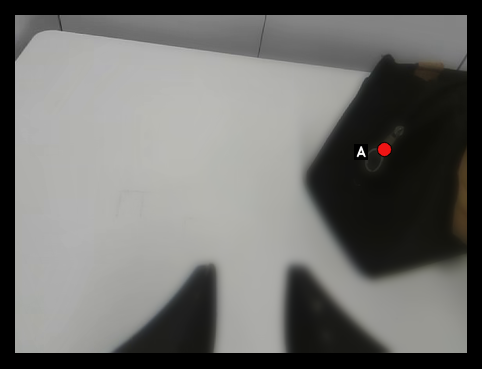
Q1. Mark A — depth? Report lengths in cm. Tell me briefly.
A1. Looks like 37.2 cm.

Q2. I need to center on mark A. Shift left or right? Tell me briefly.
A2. Right, I think.

